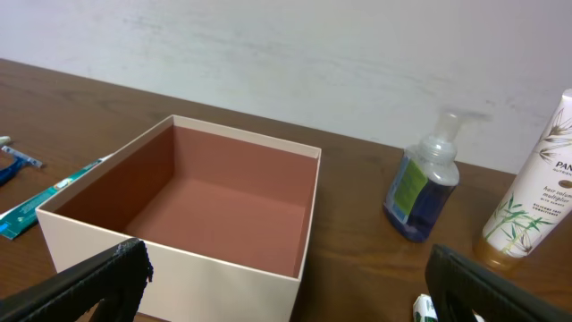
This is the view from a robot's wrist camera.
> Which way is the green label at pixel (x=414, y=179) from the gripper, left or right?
right
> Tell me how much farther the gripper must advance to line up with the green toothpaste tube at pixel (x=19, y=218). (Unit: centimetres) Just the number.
16.1
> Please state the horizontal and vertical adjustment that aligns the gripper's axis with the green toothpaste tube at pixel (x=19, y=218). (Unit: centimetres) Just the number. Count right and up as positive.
[-26.3, -10.0]
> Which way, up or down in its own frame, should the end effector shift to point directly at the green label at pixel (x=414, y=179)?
down
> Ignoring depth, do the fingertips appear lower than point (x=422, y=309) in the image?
no
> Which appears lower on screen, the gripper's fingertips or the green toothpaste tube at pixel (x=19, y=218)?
the gripper's fingertips
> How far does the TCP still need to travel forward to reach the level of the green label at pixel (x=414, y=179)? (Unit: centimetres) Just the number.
23.2
